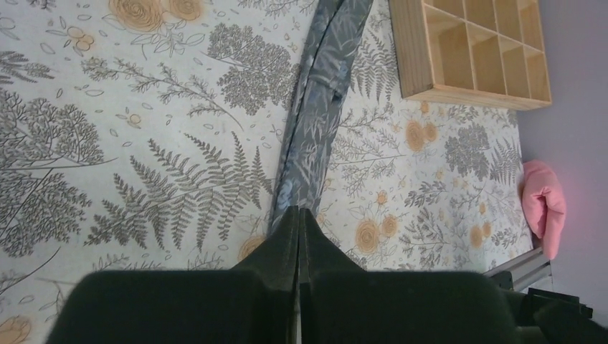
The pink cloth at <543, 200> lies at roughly 24 inches from the camera.
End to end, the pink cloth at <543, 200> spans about 8 inches.
